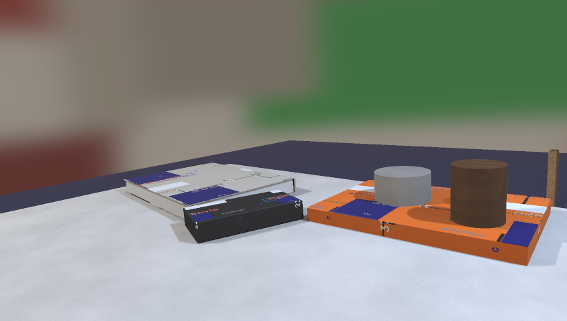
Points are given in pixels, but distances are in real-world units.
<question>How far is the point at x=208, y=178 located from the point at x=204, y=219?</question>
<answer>Around 148 millimeters</answer>
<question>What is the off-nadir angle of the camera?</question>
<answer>Around 80 deg</answer>
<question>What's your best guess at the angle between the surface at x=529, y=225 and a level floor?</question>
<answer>Around 0 deg</answer>
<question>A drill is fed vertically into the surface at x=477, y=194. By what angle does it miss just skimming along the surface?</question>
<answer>Around 0 deg</answer>
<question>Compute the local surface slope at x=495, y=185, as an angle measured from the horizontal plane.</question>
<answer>Around 90 deg</answer>
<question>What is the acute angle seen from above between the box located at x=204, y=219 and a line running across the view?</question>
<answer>Around 26 deg</answer>
